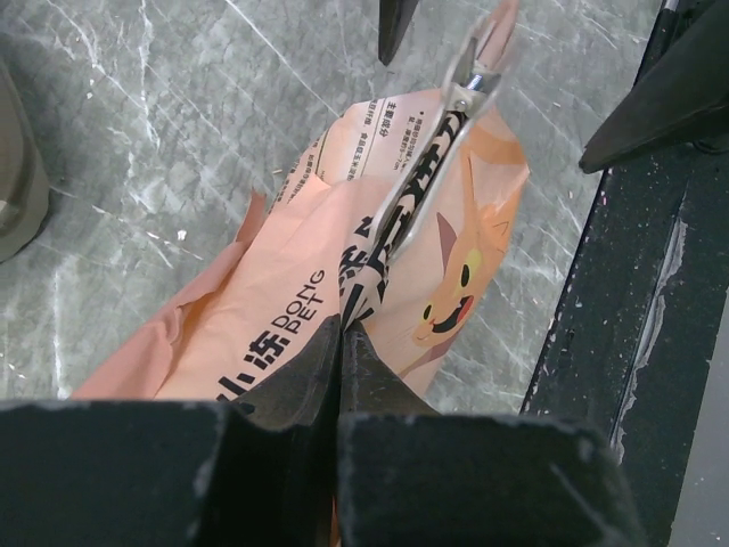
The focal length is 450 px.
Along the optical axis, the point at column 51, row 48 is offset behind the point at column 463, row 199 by 12.2 centimetres.
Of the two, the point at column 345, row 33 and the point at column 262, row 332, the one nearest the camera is the point at column 262, row 332.
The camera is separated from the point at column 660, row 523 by 28.9 centimetres.
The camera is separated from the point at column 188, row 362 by 17.1 centimetres.
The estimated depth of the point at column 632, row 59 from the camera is 37.1 centimetres.
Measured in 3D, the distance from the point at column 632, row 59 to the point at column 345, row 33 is 24.2 centimetres.
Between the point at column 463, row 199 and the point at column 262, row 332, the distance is 10.0 centimetres.
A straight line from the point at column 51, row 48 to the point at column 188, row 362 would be 28.5 centimetres long.
